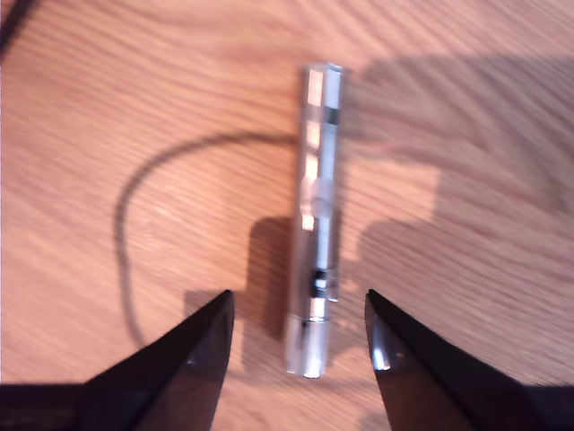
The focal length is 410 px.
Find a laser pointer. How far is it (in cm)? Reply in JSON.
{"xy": [317, 215], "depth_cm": 14.2}
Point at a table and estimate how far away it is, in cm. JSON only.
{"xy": [108, 117], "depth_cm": 15.4}
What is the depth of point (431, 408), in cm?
8.5
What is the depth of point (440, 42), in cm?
15.0
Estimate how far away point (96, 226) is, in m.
0.159
